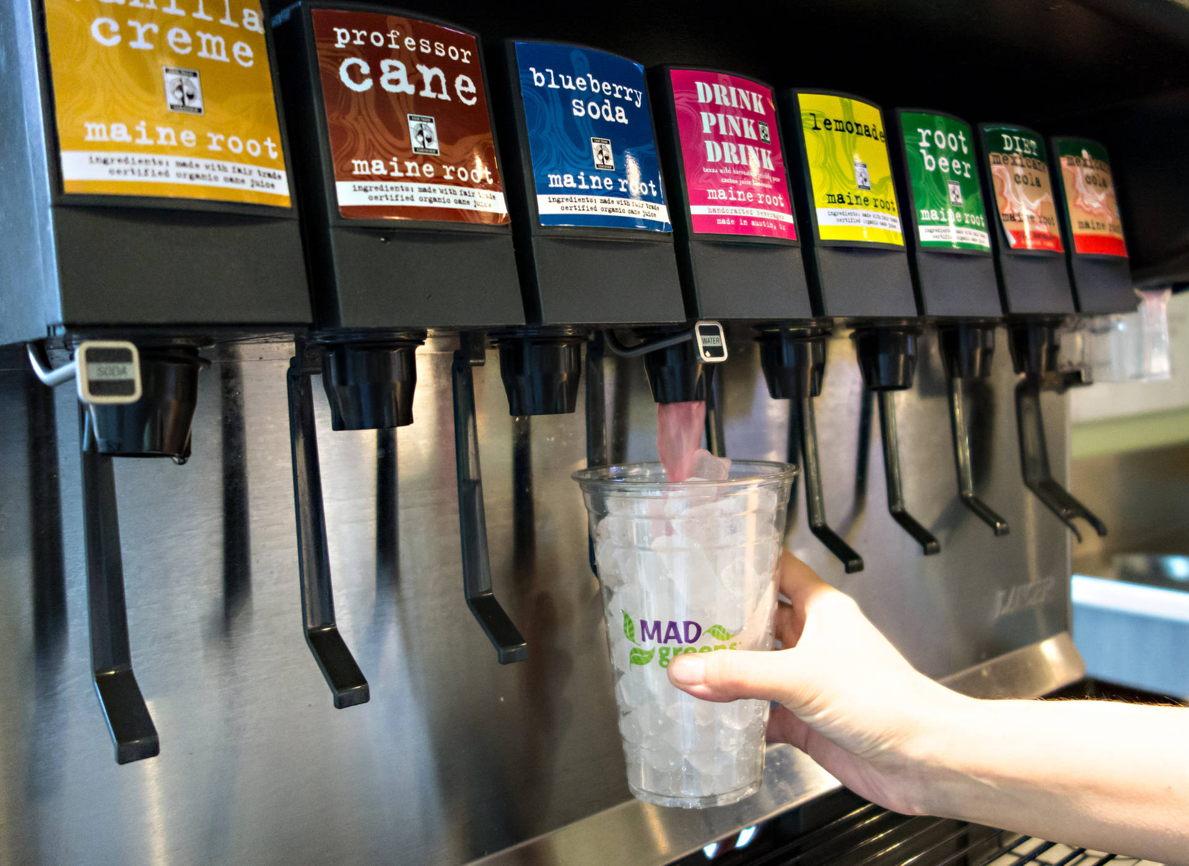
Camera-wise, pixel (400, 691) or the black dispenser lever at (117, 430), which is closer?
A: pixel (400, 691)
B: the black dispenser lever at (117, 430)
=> B
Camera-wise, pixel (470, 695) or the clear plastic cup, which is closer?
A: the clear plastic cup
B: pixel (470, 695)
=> A
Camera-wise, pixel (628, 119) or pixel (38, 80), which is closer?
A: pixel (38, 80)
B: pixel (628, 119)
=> A
